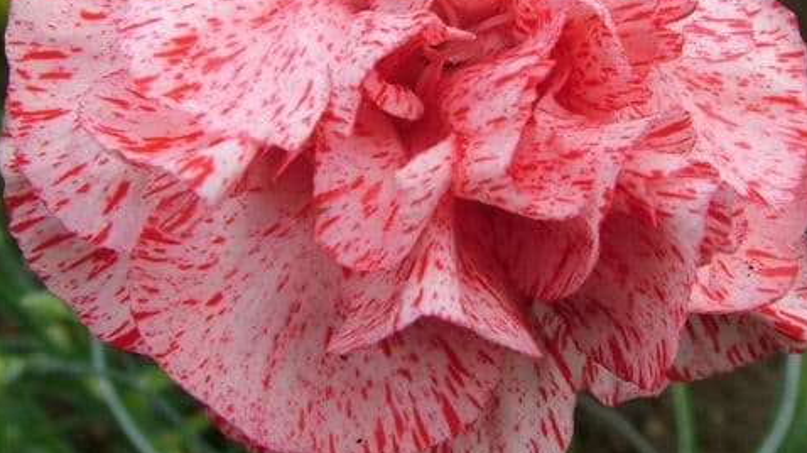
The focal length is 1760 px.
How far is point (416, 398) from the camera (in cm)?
16.6
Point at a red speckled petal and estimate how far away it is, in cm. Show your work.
Location: (279, 335)
Edges: (144, 237), (451, 436)
Span in pixels = sqrt((451 - 144)^2 + (436 - 237)^2) = 366 px
Actual span: about 3.4 cm
Distance from the camera = focal length * actual span / span in pixels = 1760 * 3.4 / 366 = 16.3 cm
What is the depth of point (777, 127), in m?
0.171
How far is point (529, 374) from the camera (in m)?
0.171
